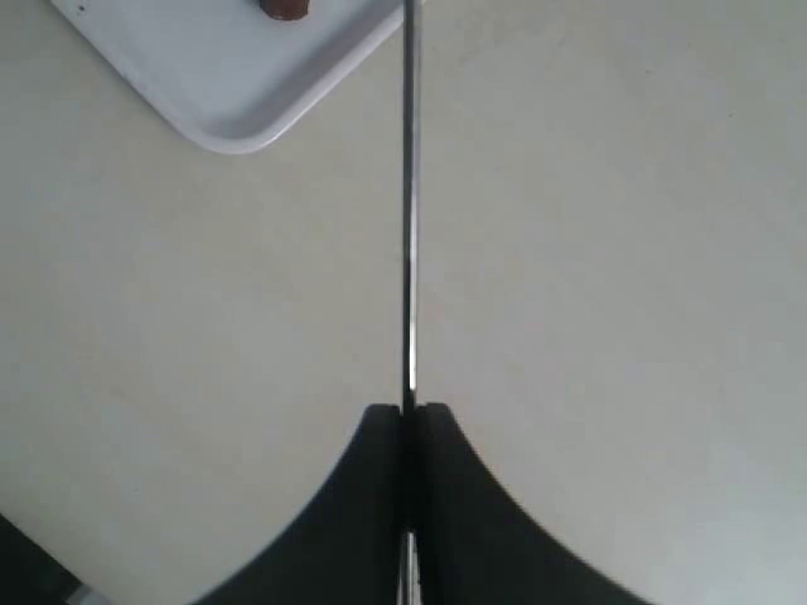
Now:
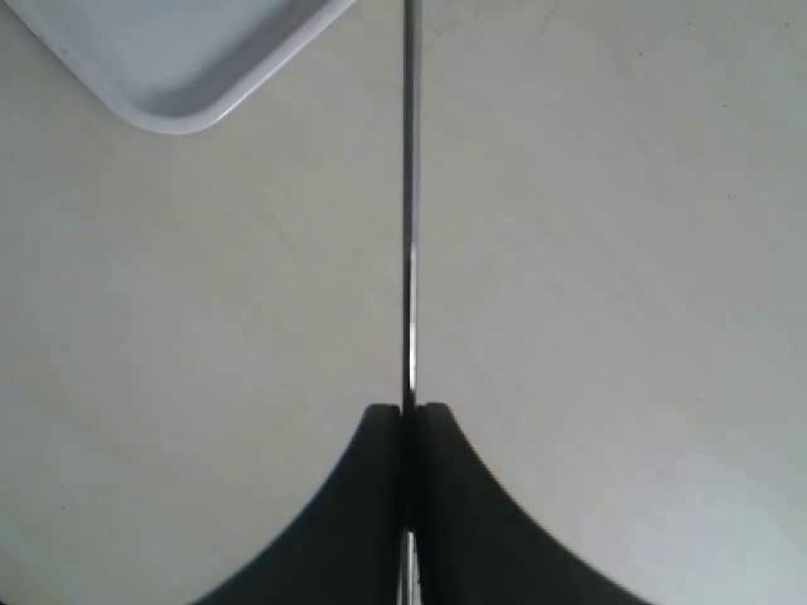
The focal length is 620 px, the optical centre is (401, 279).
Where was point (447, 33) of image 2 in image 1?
[471, 58]
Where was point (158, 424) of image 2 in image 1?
[222, 411]
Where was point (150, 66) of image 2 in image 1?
[215, 97]
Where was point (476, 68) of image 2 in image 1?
[498, 87]
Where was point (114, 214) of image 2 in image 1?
[185, 225]
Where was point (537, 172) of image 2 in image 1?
[558, 177]
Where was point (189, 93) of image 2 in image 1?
[248, 119]
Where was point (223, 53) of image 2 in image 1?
[277, 84]
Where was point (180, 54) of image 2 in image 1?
[241, 86]
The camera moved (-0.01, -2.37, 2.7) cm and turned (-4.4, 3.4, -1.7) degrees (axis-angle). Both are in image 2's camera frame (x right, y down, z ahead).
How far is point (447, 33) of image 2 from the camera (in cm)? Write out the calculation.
Match in image 1: (471, 58)
Lens distortion: small
Corrected for the turn = (471, 58) rotated by (4.4, -3.4, 1.7) degrees = (443, 6)
Shift in y = 6 - 33 = -27 px
Pixels from centre = 6 - 279 = -273 px
Depth = (focal length * move down - pixels from centre * move ahead) / shift = (620 * (-2.37) - (-273) * 2.7) / (-27) = (-1469.4 - (-737.1)) / (-27) = -732.3 / (-27) = 27.1 cm
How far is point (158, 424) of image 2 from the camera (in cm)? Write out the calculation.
Match in image 1: (222, 411)
Lens distortion: small
Corrected for the turn = (222, 411) rotated by (4.4, -3.4, 1.7) degrees = (181, 358)
Shift in y = 358 - 424 = -66 px
Pixels from centre = 358 - 279 = 79 px
Depth = (focal length * move down - pixels from centre * move ahead) / shift = (620 * (-2.37) - 79 * 2.7) / (-66) = (-1469.4 - 213.3) / (-66) = -1682.7 / (-66) = 25.5 cm
